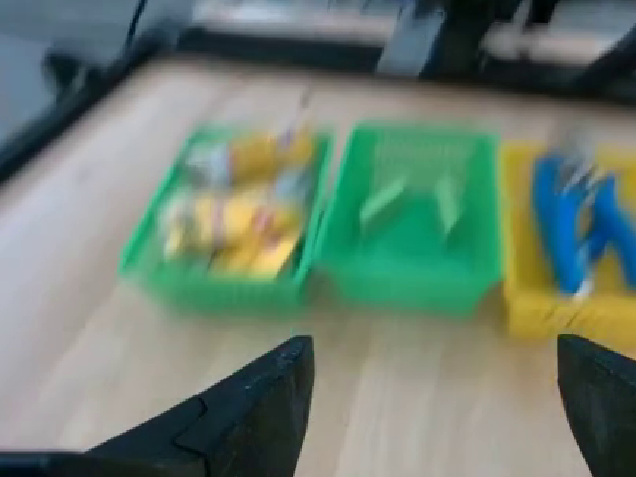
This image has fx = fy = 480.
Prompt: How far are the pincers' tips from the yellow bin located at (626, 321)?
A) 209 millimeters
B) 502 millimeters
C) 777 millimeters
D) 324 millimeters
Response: A

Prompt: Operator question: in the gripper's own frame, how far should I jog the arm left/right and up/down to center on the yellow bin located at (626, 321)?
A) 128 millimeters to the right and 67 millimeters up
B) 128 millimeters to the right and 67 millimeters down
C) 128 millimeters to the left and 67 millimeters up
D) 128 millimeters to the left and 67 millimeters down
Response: B

